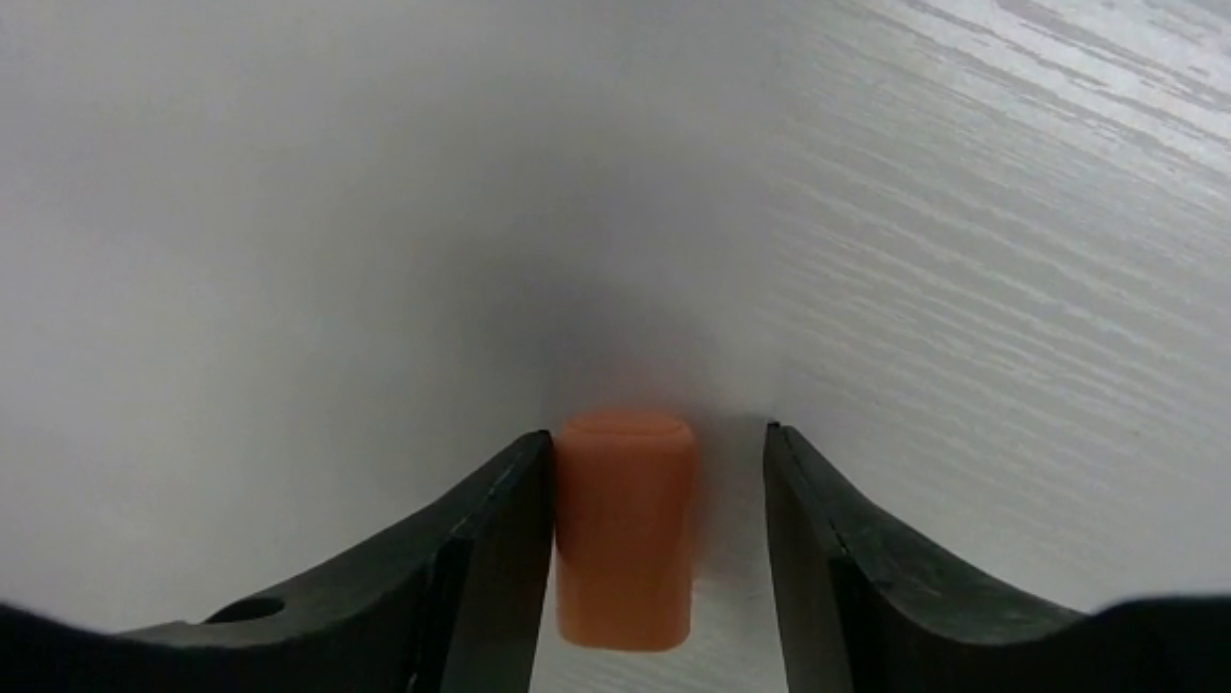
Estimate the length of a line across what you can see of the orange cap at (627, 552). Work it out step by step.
Physical size ≈ 4.0 cm
Edges: (627, 411), (627, 649)
Size in the image = 649 - 411 = 238 px
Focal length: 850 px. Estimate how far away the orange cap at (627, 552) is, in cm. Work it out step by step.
Distance from the camera = focal length * physical size / size in the image = 850 * 4.0 / 238 = 14.3 cm
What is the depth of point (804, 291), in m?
0.144
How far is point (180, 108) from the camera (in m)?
0.144
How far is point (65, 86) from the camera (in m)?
0.144
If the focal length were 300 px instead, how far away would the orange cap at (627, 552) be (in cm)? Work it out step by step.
Distance from the camera = focal length * physical size / size in the image = 300 * 4.0 / 238 = 5.0 cm
